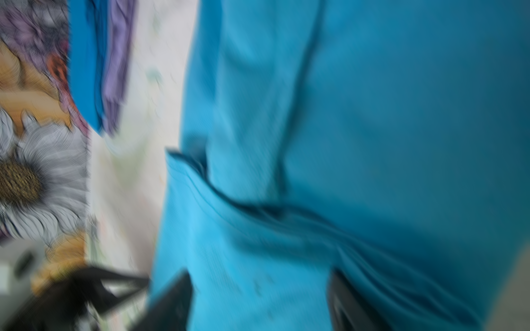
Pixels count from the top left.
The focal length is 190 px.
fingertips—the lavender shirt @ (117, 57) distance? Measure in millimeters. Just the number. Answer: 362
